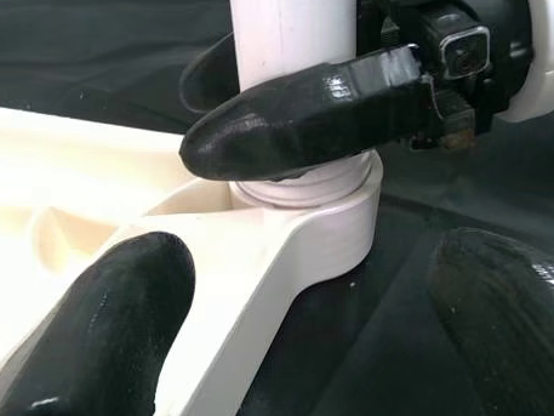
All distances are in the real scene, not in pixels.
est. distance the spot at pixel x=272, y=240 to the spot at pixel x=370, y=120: 1.8 in
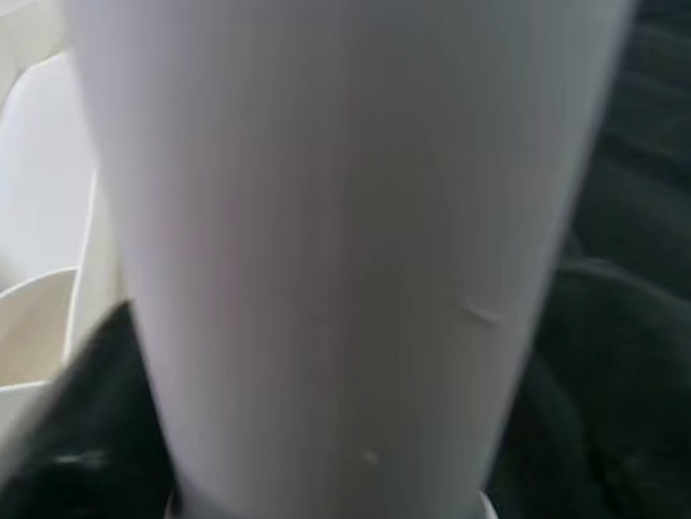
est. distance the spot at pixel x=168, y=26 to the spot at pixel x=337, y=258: 0.9 in
